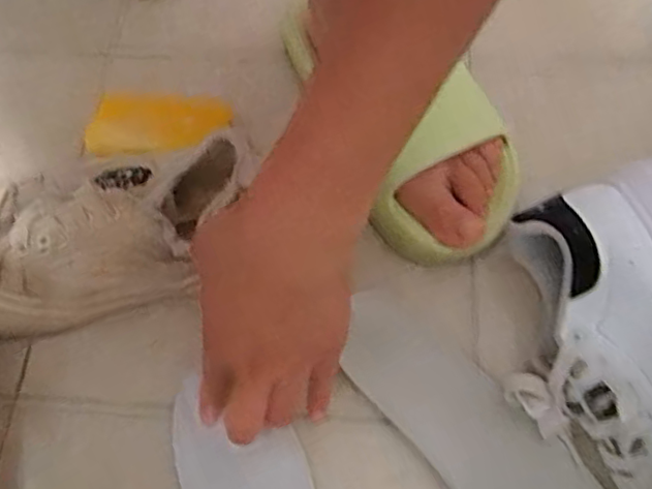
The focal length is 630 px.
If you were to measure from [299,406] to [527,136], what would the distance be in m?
0.28

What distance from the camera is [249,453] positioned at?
385 millimetres

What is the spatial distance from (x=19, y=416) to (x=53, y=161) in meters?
0.19

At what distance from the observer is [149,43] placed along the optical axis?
54.7 cm

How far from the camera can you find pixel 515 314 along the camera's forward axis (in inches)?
16.56

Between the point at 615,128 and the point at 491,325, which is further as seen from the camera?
the point at 615,128

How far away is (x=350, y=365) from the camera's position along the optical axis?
1.301ft

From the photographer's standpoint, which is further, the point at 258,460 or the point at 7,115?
the point at 7,115

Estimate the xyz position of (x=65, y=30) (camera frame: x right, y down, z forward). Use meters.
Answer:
(-0.226, -0.184, 0.564)

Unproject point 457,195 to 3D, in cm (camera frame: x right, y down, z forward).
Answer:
(8.8, -3.1, 42.5)

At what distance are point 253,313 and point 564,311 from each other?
0.18m

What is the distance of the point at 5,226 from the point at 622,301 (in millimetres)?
373

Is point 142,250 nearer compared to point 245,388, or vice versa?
point 245,388

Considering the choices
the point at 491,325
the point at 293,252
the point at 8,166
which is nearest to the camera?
the point at 293,252

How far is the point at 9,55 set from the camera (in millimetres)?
551

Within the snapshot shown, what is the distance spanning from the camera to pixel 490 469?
1.201 ft

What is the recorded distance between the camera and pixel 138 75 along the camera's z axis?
0.53 m

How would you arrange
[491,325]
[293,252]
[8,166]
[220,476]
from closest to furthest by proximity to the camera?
[293,252]
[220,476]
[491,325]
[8,166]

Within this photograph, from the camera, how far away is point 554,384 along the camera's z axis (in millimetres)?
373

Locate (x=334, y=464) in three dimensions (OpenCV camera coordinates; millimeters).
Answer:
(5, 136, 381)

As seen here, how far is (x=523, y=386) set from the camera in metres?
0.38

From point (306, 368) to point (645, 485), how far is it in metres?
0.19

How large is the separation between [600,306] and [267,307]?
18.9 cm
